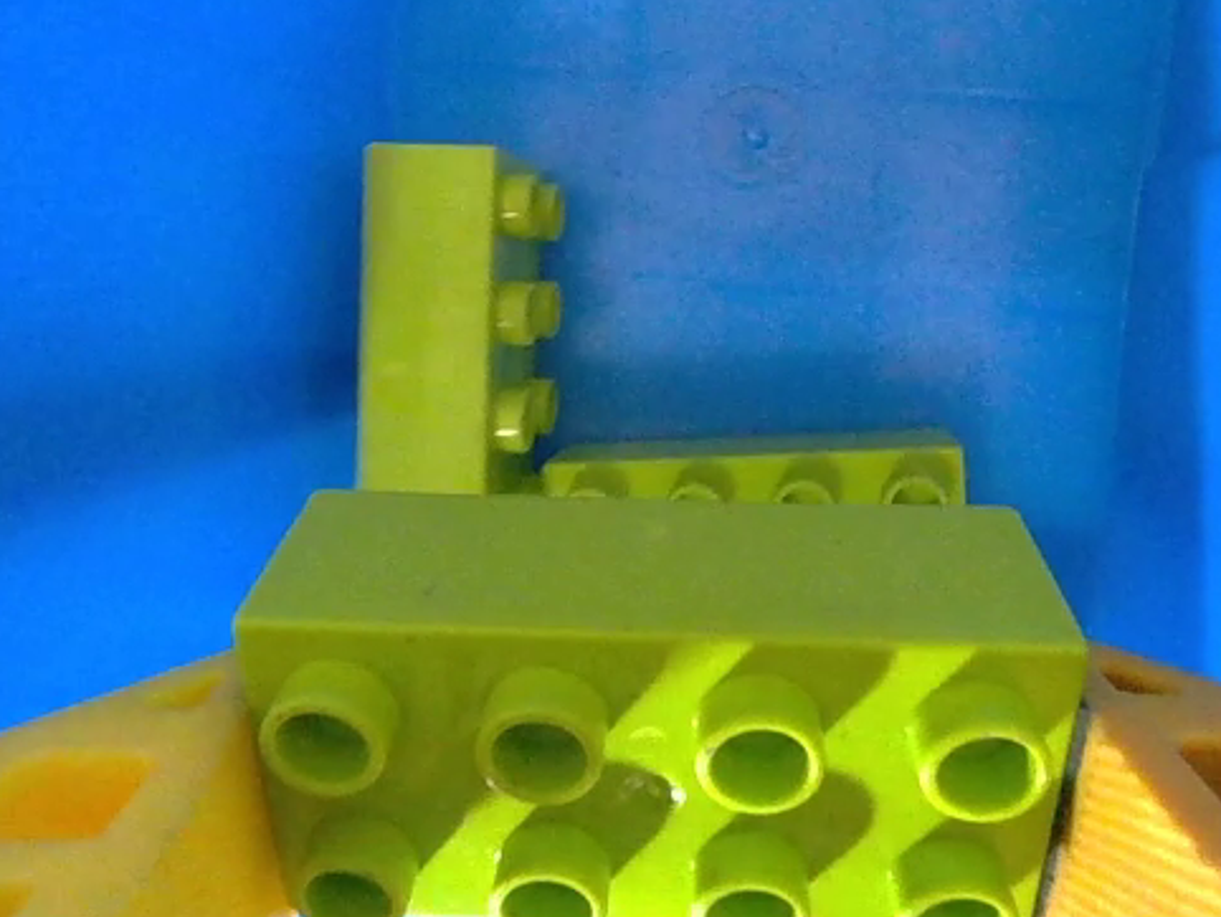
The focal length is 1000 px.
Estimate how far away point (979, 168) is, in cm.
16.0
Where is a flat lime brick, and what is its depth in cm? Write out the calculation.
Location: (758, 469)
Edge pixels: (545, 467), (963, 467)
Span in pixels = 963 - 545 = 418 px
Physical span ~ 6.3 cm
Depth = focal length * physical span / span in pixels = 1000 * 6.3 / 418 = 15.1 cm
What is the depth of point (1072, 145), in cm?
15.8
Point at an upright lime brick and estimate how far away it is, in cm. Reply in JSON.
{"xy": [442, 322], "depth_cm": 14.1}
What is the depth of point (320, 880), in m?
0.08
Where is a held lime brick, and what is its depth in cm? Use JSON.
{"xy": [657, 705], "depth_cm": 7.5}
